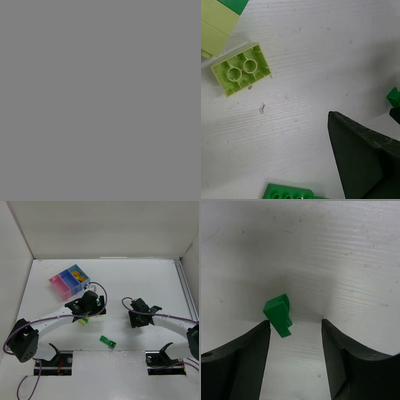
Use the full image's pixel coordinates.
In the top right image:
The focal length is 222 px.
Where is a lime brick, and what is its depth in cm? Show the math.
Pixel: (241, 69)
Edge pixels: (218, 80), (264, 57)
Apparent size = sqrt((264 - 218)**2 + (80 - 57)**2) = 51 px
Physical size ~ 4.6 cm
Depth = focal length * physical size / apparent size = 222 * 4.6 / 51 = 20.0 cm
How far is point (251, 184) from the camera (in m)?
0.252
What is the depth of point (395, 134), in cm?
31.9
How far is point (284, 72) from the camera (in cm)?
23.5
